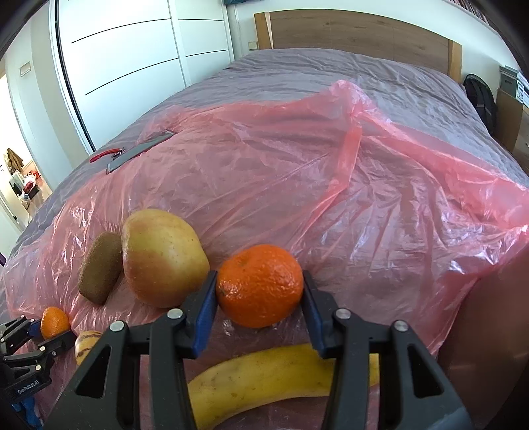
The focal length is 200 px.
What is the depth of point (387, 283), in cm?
10.7
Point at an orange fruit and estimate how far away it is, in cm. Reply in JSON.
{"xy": [260, 284], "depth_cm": 8.9}
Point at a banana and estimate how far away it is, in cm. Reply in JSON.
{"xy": [245, 382], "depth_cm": 7.5}
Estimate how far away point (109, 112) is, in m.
0.64
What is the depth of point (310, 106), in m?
0.23
